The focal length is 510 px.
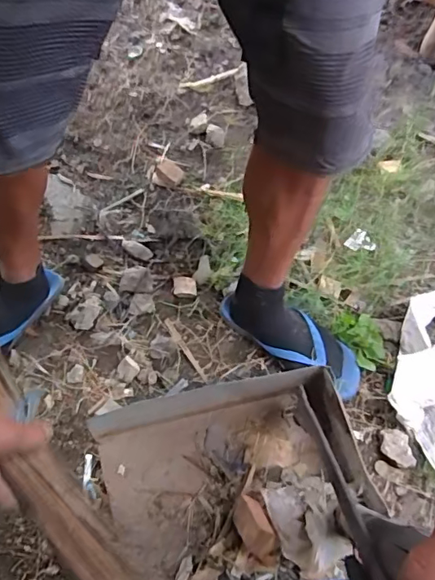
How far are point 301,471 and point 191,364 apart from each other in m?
0.251

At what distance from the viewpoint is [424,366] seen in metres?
0.855

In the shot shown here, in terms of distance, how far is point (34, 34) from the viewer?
486 mm

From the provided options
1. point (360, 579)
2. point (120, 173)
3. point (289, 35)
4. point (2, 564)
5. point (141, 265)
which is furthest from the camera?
point (120, 173)

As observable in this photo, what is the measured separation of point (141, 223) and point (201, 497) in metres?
0.566

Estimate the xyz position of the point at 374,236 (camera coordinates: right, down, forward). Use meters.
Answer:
(0.306, -0.102, 1.042)

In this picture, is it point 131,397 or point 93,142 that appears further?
point 93,142

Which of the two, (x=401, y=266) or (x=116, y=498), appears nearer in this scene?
(x=116, y=498)

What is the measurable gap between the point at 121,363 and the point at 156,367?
0.059 metres

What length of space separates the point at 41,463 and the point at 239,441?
1.285 feet

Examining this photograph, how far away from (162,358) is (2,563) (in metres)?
0.386

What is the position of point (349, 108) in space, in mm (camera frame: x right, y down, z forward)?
(131, -181, 540)

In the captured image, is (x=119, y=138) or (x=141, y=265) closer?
(x=141, y=265)

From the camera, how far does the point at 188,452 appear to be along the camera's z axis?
74.4 cm

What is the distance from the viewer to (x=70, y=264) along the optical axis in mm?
964

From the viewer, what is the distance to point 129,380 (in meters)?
0.833

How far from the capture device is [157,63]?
1.348 m

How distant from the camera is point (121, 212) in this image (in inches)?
42.15

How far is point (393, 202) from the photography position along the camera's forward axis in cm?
108.4

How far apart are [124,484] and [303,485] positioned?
253 mm

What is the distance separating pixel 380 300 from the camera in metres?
0.961

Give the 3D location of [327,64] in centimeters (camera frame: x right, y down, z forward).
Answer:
(10.3, -21.4, 51.4)

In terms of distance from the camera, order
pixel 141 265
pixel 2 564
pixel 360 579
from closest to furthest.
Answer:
pixel 360 579 → pixel 2 564 → pixel 141 265
